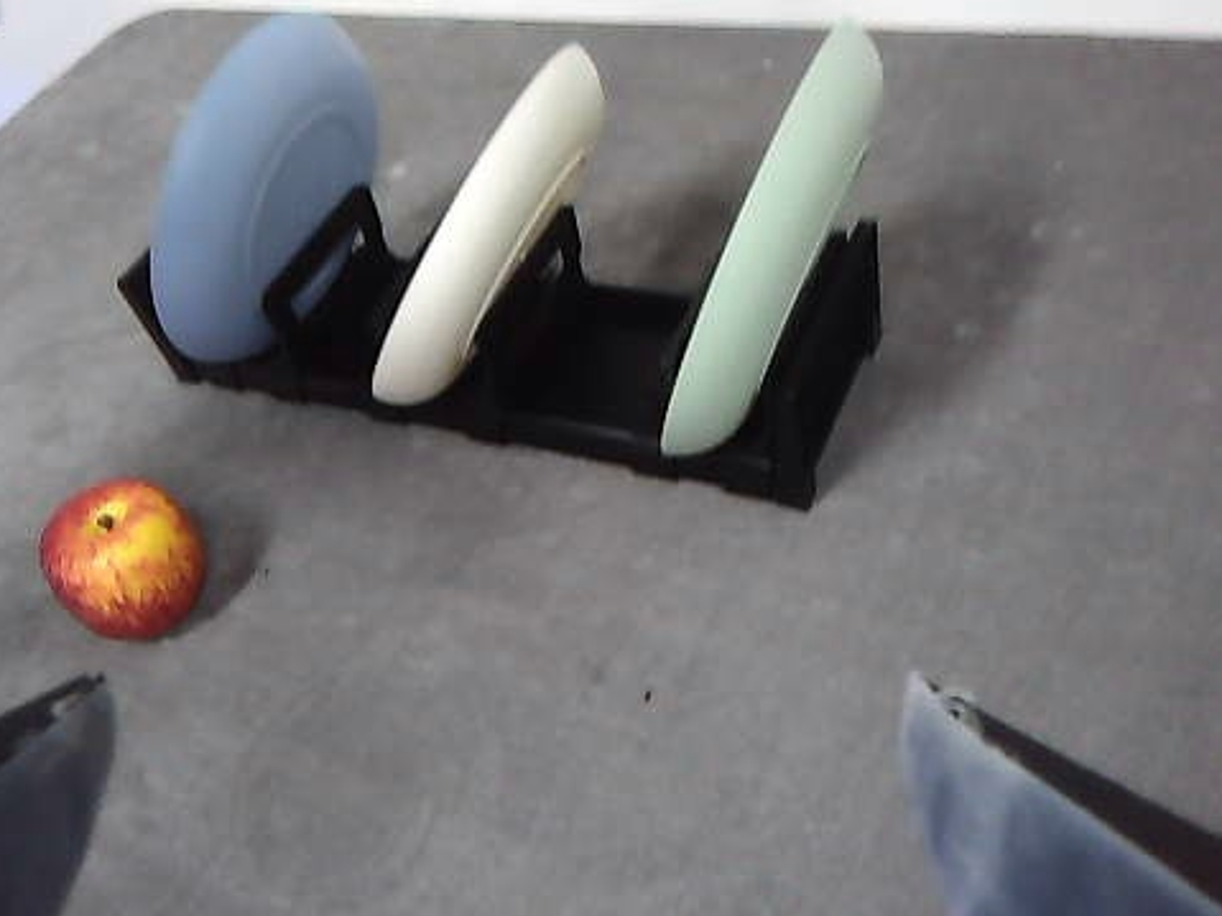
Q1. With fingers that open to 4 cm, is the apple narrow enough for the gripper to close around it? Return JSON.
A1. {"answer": false}

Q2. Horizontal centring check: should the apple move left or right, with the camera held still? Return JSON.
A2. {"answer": "right"}

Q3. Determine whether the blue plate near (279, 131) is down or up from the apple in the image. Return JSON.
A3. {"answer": "up"}

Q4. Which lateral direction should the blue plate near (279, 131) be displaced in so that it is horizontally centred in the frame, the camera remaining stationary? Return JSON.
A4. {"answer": "right"}

